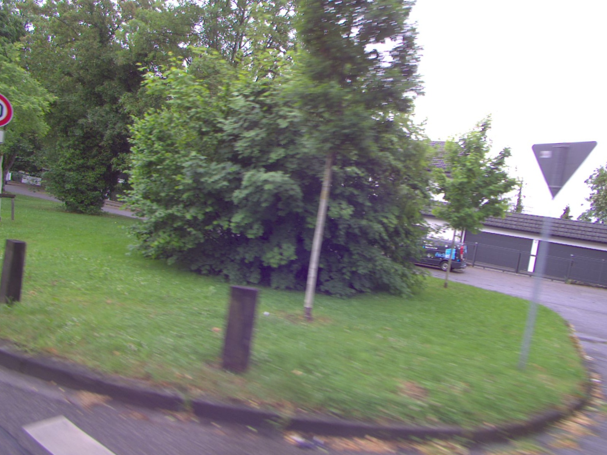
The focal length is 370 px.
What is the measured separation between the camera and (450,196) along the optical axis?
14048mm

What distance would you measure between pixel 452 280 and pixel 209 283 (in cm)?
1272

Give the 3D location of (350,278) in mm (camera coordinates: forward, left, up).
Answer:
(9454, -1200, -1242)

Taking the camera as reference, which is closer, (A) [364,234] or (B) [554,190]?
(B) [554,190]

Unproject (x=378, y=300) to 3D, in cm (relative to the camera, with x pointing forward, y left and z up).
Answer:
(902, -183, -172)

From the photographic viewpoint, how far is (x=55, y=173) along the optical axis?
24.1 metres

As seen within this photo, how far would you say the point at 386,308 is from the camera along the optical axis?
8318mm

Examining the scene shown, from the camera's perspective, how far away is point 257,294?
297 inches

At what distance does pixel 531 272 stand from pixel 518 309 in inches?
656

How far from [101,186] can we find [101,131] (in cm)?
397

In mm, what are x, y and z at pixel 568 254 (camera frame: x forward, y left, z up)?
(27158, -20046, -1936)

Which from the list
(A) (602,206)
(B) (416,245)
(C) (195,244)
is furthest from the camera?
(A) (602,206)

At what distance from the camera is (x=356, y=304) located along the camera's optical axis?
8.25 meters

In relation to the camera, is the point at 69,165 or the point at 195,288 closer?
the point at 195,288

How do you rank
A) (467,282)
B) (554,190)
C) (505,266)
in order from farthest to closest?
(505,266), (467,282), (554,190)

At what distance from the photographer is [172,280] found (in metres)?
8.08

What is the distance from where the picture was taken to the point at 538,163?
194 inches

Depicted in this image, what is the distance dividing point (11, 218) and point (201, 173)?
1238cm

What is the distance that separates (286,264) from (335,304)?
5.21ft

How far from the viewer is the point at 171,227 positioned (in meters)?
9.03

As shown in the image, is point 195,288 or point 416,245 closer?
point 195,288

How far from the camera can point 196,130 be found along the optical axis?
30.1 ft

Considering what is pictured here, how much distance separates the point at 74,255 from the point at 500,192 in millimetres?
14147
